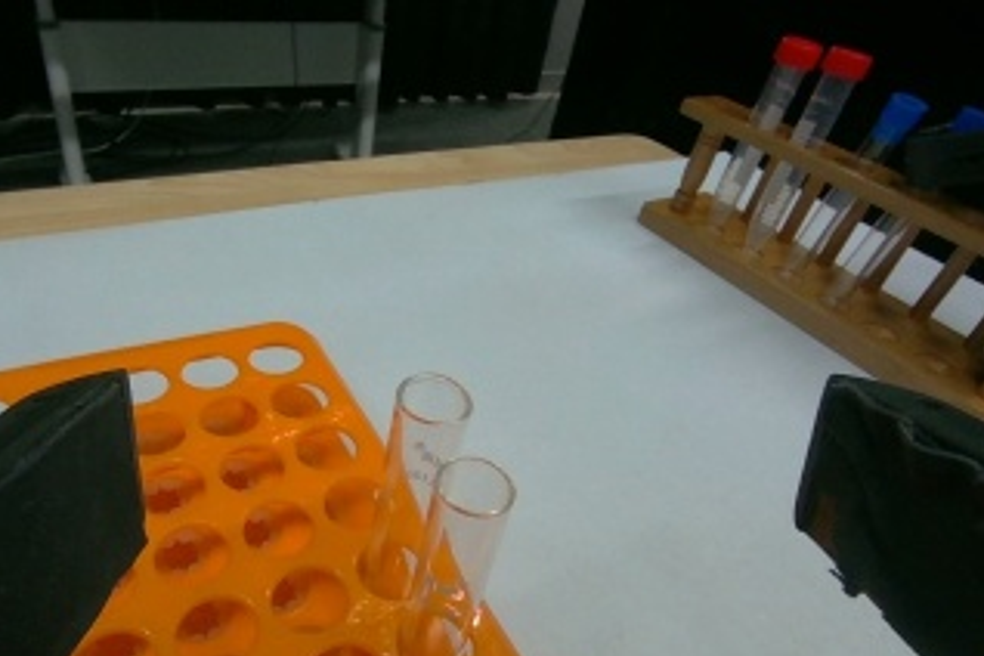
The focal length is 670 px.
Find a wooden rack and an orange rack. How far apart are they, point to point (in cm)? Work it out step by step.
Wooden rack: at (917, 354), depth ≈ 35.4 cm
Orange rack: at (239, 645), depth ≈ 15.4 cm
Offset in the image plane ≈ 31.9 cm
Depth offset = 35.4 − 15.4 = 20.0 cm
Straight-line distance = √(offset in the image plane² + depth offset²) = √(31.9² + 20.0²) = 37.7 cm
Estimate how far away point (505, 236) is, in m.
0.422
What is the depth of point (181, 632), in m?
0.153
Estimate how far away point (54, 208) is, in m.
0.414
